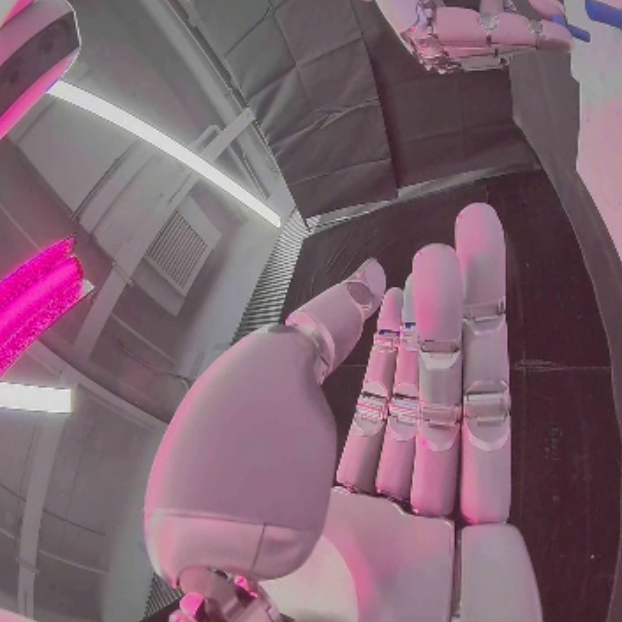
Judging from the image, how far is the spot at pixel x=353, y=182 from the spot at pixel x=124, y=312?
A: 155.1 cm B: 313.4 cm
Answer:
A
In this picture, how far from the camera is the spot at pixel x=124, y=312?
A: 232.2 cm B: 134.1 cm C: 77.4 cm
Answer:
B
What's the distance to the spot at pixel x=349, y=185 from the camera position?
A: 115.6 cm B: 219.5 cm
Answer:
A
